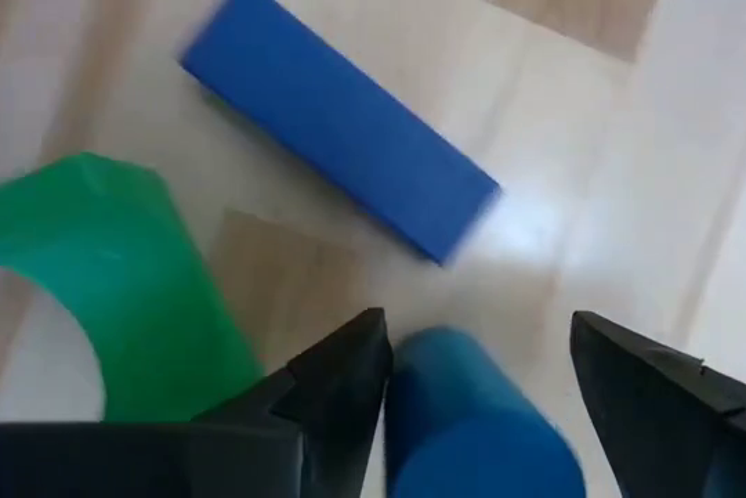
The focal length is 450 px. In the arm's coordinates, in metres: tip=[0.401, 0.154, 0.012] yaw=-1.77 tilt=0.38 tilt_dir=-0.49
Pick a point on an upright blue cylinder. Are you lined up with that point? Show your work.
Upright blue cylinder: pixel (467, 429)
Where the gripper would land: (475, 319)
Offset right in the image ≈ -0.012 m
Offset up in the image ≈ -0.006 m
Image right, in the arm's axes = (cos(yaw), sin(yaw)) = (cos(-1.77), sin(-1.77)) = (-0.198, -0.980)
Image up, in the arm's axes = (-sin(yaw), cos(yaw)) = (0.980, -0.198)
Move = offset right × image right + offset up × image up = -0.012 × (-0.198, -0.980) + (-0.006) × (0.980, -0.198) = (-0.004, 0.013) m
New position = tip + move = (0.401, 0.154) + (-0.004, 0.013) = (0.397, 0.167) m
Distance to move = √((-0.004)² + 0.013²) = 0.014 m
Lined up (within 0.02 m)? 0.014 < 0.02, so yes
